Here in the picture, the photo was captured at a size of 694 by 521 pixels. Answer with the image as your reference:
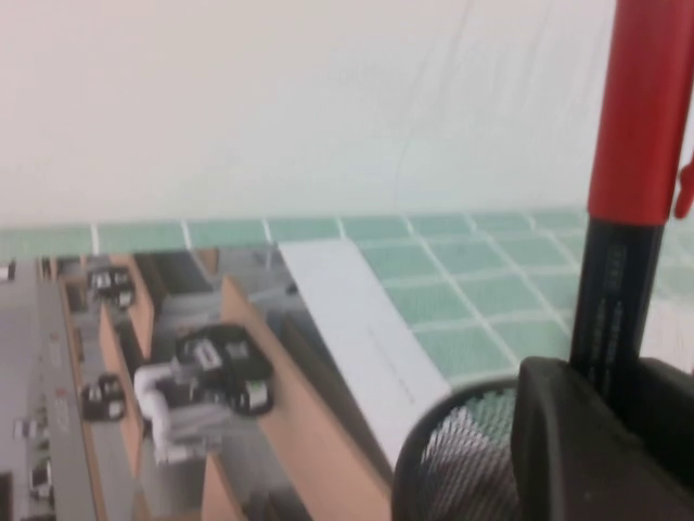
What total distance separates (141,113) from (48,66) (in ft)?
0.170

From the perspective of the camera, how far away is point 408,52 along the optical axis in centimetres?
40.1

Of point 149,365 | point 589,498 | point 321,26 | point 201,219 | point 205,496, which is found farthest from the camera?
point 201,219

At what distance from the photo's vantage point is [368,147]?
1.431ft

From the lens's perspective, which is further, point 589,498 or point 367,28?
point 367,28

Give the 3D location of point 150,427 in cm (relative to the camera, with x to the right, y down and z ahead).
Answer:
(-7.5, 6.2, 26.1)

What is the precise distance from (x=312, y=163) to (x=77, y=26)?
15.9cm

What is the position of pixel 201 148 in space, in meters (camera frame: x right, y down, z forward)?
(-0.083, -0.072, 0.394)

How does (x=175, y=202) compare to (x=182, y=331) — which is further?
(x=175, y=202)

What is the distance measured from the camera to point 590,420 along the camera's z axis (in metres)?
0.090

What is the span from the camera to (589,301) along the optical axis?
3.93 inches

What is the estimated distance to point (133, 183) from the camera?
392 millimetres

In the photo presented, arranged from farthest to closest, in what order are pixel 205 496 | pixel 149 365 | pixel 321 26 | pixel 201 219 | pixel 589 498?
1. pixel 201 219
2. pixel 321 26
3. pixel 149 365
4. pixel 205 496
5. pixel 589 498

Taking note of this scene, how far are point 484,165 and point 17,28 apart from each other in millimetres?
310

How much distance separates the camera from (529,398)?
10.4 cm

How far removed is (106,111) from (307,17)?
0.121 meters

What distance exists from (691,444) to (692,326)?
345 millimetres

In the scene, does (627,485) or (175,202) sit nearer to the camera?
(627,485)

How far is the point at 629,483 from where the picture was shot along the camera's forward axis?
0.074 m

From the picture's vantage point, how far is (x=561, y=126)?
0.486m

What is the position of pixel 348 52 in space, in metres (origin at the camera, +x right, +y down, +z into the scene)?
(0.005, -0.127, 0.387)

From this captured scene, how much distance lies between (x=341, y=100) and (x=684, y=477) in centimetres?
34.8

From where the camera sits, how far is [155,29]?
0.342m
